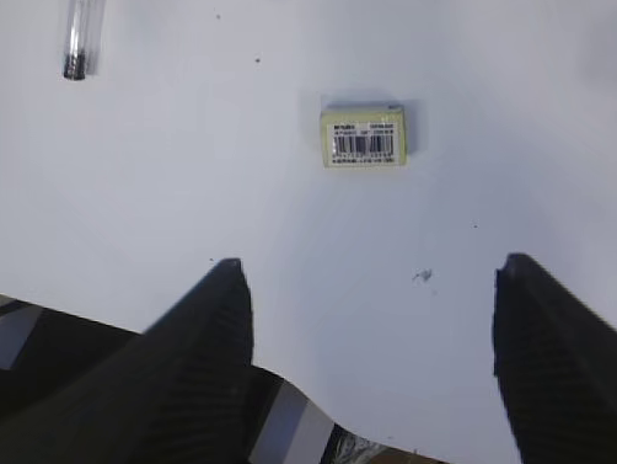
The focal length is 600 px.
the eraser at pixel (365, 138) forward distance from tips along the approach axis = 11.0 cm
